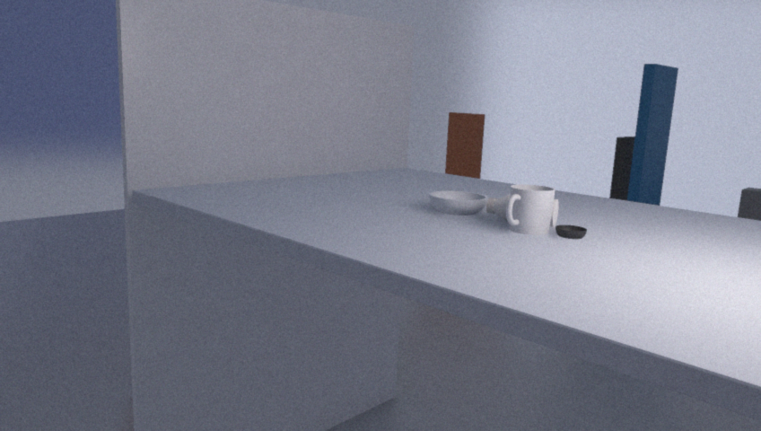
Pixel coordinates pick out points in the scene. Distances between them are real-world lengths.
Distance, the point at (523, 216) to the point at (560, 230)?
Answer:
approximately 7 centimeters
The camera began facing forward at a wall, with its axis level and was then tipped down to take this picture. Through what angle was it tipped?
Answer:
approximately 11°
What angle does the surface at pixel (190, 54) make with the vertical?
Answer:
approximately 0°
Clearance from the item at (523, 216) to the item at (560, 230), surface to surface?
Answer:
approximately 1 centimeter
